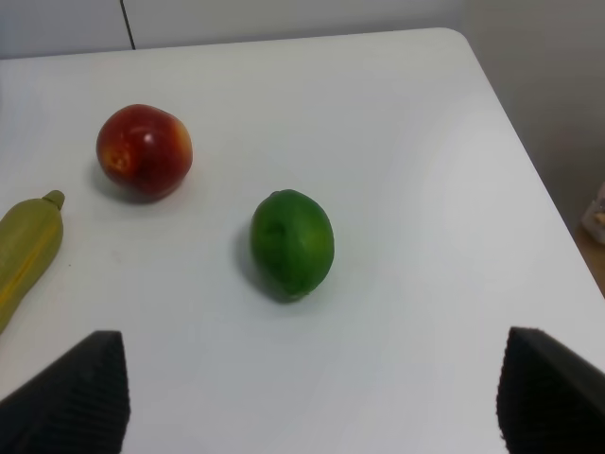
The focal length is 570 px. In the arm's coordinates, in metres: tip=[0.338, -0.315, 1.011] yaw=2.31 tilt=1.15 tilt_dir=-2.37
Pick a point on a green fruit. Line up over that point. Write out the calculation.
Green fruit: at (292, 243)
Going straight down, the gripper lands: below the picture
Gap right in the picture ≈ -0.019 m
Gap up in the picture ≈ 0.220 m
Picture right, in the arm's axes = (cos(yaw), sin(yaw)) = (cos(2.31), sin(2.31)) = (-0.674, 0.739)
Picture up, in the arm's axes = (-sin(yaw), cos(yaw)) = (-0.739, -0.674)
Move = gap right · picture right + gap up · picture up = -0.019 · (-0.674, 0.739) + 0.220 · (-0.739, -0.674) = (-0.150, -0.162) m
New position = tip + move = (0.338, -0.315) + (-0.150, -0.162) = (0.188, -0.477) m
Distance to move = √((-0.150)² + (-0.162)²) = 0.221 m
Lined up before the move (within 0.02 m)? 0.221 ≥ 0.02, so no
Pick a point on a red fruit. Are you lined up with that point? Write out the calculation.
Red fruit: at (145, 151)
Going straight down, the gripper lands: below the picture
Gap right in the picture ≈ -0.138 m
Gap up in the picture ≈ 0.316 m
Picture right, in the arm's axes = (cos(yaw), sin(yaw)) = (cos(2.31), sin(2.31)) = (-0.674, 0.739)
Picture up, in the arm's axes = (-sin(yaw), cos(yaw)) = (-0.739, -0.674)
Move = gap right · picture right + gap up · picture up = -0.138 · (-0.674, 0.739) + 0.316 · (-0.739, -0.674) = (-0.141, -0.315) m
New position = tip + move = (0.338, -0.315) + (-0.141, -0.315) = (0.197, -0.630) m
Distance to move = √((-0.141)² + (-0.315)²) = 0.345 m
Lined up (within 0.02 m)? 0.345 ≥ 0.02, so no
